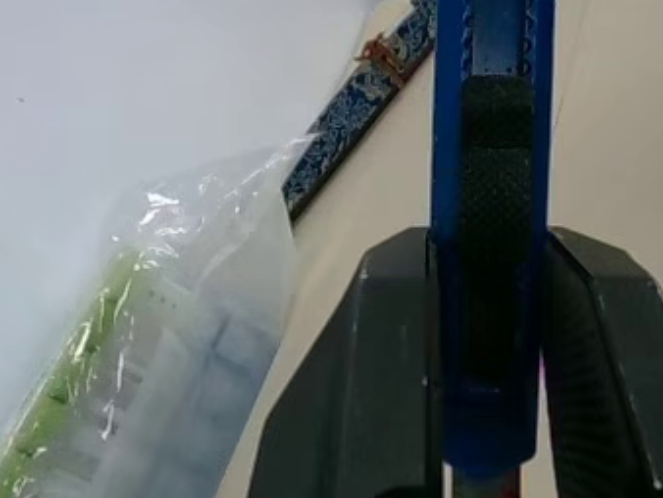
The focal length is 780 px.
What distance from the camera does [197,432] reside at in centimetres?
53.3

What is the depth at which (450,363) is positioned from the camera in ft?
0.299

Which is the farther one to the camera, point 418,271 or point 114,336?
point 114,336

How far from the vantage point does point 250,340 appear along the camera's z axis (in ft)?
1.849

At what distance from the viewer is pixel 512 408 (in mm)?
91

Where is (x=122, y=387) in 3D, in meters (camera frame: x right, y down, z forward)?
(-0.130, 0.087, 0.512)

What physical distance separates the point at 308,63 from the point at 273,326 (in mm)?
344

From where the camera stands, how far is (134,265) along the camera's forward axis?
53.4 cm

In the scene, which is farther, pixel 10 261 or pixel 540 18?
pixel 10 261

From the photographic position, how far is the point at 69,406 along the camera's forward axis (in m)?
0.494

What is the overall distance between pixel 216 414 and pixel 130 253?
0.123 meters

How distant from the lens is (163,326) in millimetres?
532

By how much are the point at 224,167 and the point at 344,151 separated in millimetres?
105

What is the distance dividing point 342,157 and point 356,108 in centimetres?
4.3

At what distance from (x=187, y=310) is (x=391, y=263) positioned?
1.554ft

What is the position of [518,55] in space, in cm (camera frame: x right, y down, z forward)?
(2.2, -2.3, 8.8)

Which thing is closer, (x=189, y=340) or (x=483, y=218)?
(x=483, y=218)

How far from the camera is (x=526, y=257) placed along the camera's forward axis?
0.087 metres

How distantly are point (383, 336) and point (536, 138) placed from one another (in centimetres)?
3.2

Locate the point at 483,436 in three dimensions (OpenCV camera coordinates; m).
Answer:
(0.018, 0.023, 0.093)

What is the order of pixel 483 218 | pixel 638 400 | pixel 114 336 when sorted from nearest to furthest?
pixel 638 400
pixel 483 218
pixel 114 336

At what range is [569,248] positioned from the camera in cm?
8.4

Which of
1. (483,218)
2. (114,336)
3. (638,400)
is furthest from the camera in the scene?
(114,336)
